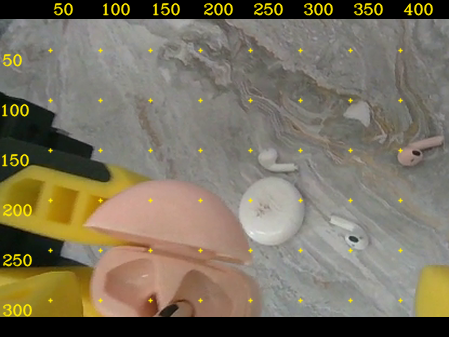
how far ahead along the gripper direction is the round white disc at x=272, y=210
180 mm
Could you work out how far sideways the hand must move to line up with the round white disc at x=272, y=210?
20 mm right
